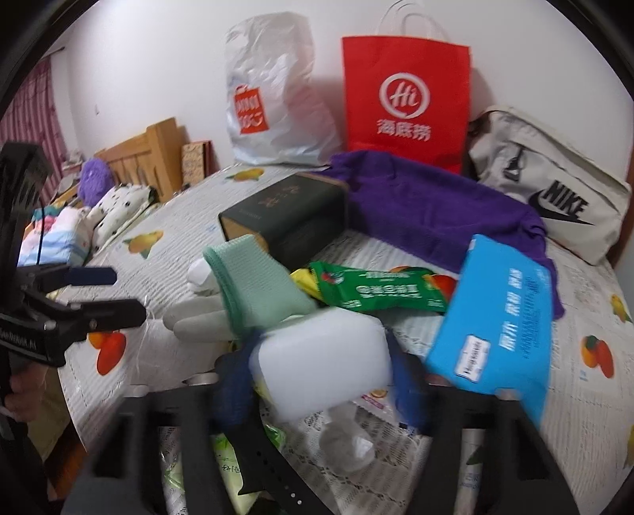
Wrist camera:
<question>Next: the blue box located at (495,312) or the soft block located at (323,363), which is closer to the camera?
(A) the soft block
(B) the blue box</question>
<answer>(A)</answer>
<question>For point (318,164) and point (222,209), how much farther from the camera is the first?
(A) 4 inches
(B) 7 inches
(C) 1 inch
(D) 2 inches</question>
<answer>(A)</answer>
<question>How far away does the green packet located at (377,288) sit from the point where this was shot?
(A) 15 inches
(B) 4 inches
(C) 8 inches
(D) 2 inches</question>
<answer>(C)</answer>
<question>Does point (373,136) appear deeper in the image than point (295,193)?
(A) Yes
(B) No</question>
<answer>(A)</answer>
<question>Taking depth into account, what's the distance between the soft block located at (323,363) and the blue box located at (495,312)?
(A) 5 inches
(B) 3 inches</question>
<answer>(A)</answer>
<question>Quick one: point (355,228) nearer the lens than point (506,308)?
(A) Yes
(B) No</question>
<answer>(B)</answer>
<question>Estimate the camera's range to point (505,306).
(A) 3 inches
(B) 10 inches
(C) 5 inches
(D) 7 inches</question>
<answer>(C)</answer>
